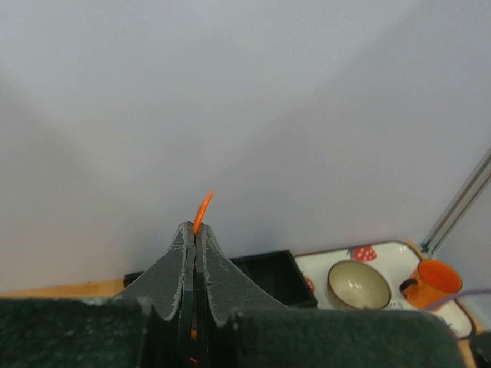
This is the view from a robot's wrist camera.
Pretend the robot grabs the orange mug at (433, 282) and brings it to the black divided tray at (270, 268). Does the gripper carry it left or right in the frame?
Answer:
left
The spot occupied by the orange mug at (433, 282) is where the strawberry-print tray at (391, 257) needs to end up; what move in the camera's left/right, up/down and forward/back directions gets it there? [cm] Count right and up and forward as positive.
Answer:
3.1, -3.3, -11.8
